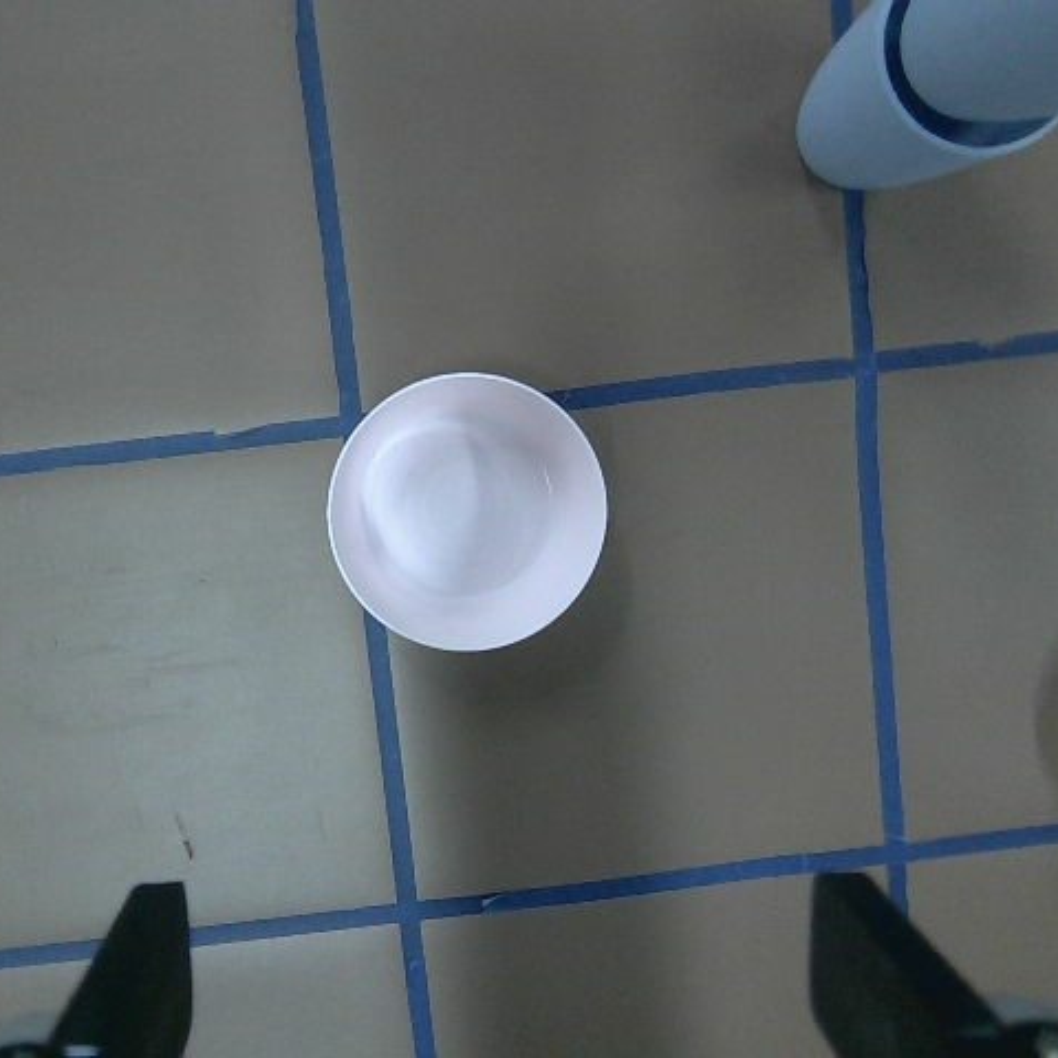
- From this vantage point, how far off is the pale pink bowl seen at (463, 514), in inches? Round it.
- About 19 inches from the camera.
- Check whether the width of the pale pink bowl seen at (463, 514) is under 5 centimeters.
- No.
